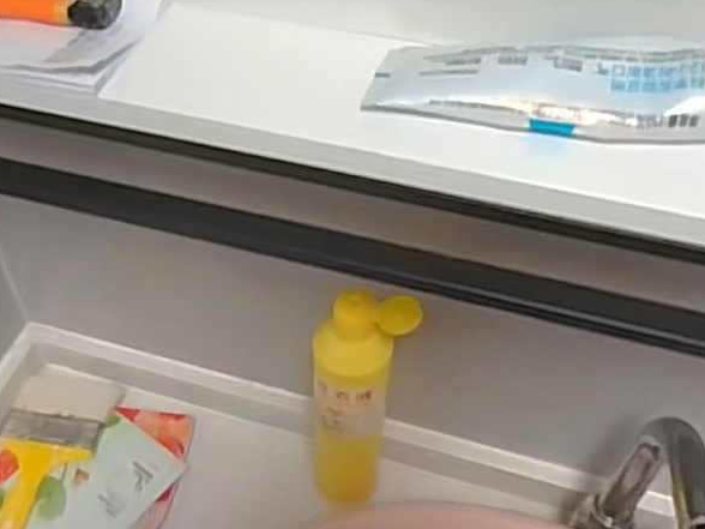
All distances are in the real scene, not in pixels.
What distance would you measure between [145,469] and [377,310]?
28.3 centimetres

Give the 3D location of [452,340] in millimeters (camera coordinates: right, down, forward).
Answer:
(77, 62, 656)

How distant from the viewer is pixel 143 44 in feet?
1.321

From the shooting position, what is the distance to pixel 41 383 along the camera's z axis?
0.742m

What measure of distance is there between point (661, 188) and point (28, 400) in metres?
0.562

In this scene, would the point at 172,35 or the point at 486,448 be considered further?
the point at 486,448

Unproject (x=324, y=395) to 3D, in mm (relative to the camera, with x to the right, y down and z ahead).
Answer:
(-21, 91, 556)

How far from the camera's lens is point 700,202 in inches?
17.61

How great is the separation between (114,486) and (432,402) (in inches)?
10.80

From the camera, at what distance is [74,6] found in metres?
0.407

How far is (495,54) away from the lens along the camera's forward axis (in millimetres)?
367

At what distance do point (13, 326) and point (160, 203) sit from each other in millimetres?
316

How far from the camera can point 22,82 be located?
37.5 centimetres

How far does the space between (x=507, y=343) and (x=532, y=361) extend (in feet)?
0.076

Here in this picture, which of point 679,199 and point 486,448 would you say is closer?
point 679,199

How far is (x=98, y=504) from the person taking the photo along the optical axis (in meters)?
0.650

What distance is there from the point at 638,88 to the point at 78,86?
243mm

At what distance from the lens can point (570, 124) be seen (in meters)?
0.354

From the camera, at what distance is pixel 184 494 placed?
0.668 meters

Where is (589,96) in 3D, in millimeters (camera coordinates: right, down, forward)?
(96, -67, 355)
